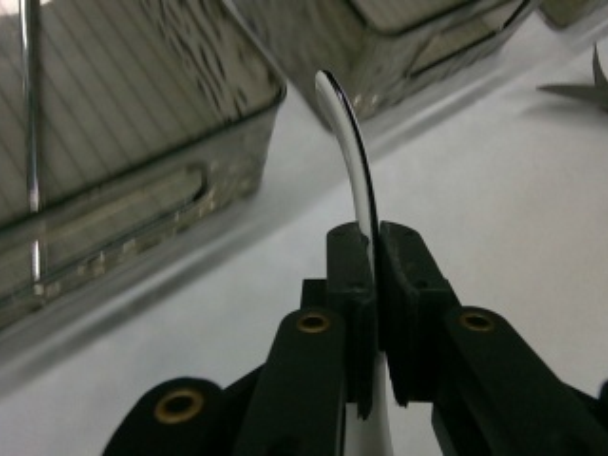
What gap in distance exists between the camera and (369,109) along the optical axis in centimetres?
21.7

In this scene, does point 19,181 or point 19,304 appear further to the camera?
point 19,181

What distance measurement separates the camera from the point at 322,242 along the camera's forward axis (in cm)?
20.7

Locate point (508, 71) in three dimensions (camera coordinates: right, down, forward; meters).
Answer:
(0.138, -0.106, 0.266)

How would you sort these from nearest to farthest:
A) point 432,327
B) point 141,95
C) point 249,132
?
point 432,327 < point 249,132 < point 141,95

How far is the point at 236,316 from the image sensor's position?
18.9 centimetres

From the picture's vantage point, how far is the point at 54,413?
0.166 metres

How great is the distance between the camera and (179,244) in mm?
194

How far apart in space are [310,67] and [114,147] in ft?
0.336

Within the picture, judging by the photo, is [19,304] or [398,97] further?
[398,97]

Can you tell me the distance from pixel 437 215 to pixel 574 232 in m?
0.090

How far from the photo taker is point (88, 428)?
0.166m

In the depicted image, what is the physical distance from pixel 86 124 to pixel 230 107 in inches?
2.79

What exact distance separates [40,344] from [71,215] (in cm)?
7.9

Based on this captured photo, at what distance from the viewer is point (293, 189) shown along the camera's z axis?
213 millimetres

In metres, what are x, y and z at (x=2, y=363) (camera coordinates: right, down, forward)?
(-0.116, 0.053, 0.168)

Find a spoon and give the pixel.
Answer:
(352, 151)

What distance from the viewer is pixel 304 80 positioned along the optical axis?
218 millimetres
